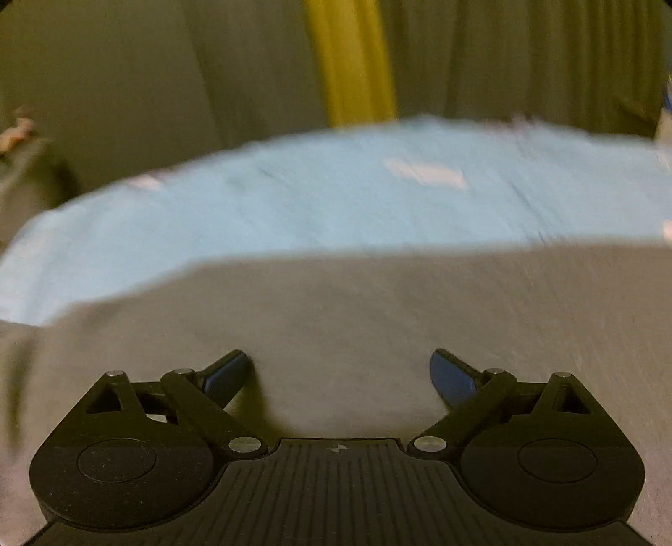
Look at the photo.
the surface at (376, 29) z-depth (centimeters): 81.1
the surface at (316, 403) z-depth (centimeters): 13.6
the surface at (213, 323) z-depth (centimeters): 16.9
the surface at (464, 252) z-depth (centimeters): 18.3
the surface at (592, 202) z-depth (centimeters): 27.9
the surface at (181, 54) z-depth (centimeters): 85.8
